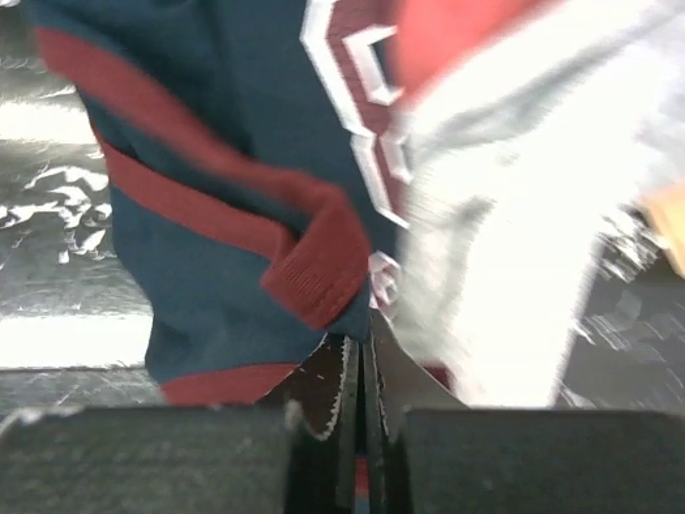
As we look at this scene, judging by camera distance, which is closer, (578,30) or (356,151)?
(356,151)

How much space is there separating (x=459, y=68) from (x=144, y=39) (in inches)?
6.07

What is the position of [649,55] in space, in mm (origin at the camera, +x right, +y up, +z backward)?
(164, 108, -263)

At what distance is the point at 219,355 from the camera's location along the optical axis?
0.200 m

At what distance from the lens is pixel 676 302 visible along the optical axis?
1.206 feet

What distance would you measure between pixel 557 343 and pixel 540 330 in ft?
0.086

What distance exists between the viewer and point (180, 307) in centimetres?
20.9

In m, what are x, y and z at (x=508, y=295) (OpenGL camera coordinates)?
(0.098, -0.023, -0.297)

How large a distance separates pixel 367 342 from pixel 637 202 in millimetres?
328

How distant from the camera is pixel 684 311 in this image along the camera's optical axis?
1.210 ft

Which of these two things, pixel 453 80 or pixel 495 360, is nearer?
pixel 453 80

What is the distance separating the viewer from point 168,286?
0.689 ft

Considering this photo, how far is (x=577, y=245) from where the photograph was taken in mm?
322

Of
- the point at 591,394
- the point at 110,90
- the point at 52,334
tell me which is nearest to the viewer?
the point at 110,90

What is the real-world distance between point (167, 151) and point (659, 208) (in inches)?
13.07

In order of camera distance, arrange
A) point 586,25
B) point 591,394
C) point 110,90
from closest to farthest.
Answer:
point 110,90, point 586,25, point 591,394

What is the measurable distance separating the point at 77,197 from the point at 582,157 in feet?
0.971

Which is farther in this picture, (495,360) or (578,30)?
(495,360)

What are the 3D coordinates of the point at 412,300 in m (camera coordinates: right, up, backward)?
(0.038, -0.023, -0.273)

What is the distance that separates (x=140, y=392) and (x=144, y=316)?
41 millimetres

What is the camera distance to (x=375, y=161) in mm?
235

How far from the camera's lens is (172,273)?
208mm

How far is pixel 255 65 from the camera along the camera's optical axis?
21.7cm
